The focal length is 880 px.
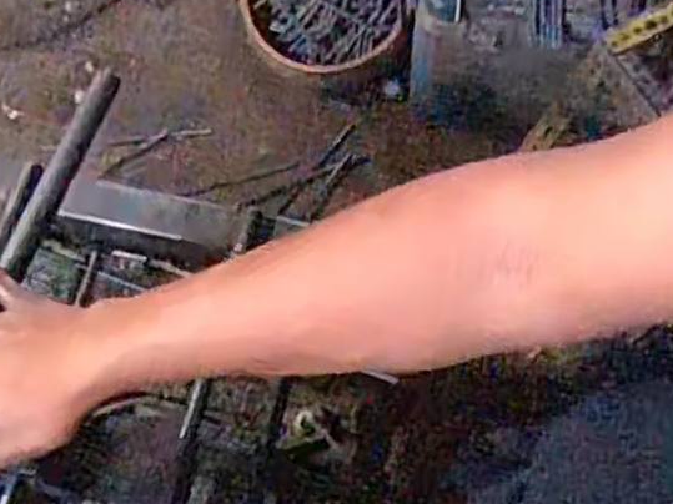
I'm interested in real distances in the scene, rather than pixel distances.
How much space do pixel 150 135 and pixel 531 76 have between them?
0.666m

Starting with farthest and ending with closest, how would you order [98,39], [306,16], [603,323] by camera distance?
1. [98,39]
2. [306,16]
3. [603,323]

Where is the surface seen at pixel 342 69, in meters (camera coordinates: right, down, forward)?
(0.011, -0.314, 1.488)

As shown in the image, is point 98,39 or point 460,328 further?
point 98,39

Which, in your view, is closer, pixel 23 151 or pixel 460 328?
pixel 460 328

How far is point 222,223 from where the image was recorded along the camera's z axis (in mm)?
753

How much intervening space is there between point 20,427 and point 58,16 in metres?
1.416

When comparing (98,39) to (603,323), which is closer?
(603,323)

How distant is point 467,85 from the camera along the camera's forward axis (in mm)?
1449

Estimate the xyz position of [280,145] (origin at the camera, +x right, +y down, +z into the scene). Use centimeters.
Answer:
(-10.1, -19.4, 158.1)

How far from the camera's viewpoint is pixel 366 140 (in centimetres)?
156.7

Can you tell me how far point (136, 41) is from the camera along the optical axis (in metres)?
1.692

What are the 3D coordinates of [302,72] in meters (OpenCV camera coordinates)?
(-0.058, -0.311, 1.506)

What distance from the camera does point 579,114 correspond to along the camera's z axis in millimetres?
1098

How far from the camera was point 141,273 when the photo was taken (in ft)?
2.669

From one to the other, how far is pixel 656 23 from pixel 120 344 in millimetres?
845

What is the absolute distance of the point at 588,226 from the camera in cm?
33.4

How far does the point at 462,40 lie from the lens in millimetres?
1296

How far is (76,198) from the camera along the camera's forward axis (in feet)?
2.512

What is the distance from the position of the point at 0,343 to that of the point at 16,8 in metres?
1.408

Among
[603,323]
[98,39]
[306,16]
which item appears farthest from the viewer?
[98,39]

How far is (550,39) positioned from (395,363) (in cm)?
97.2

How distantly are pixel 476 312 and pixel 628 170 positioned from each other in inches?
3.27
